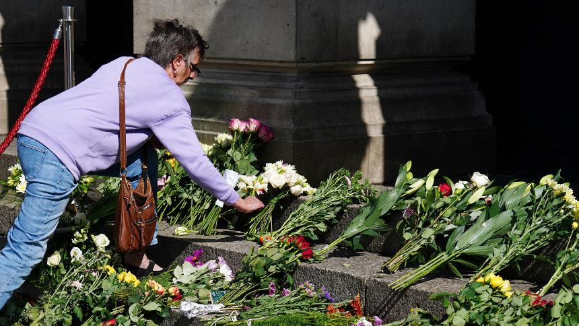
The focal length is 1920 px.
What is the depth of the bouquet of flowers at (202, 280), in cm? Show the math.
Edge pixels: (182, 297), (226, 262)
True span ~ 29.6 cm
Apparent span = sqrt((226 - 182)**2 + (297 - 262)**2) = 56 px
Depth = focal length * true span / apparent span = 1920 * 29.6 / 56 = 1014.9 cm
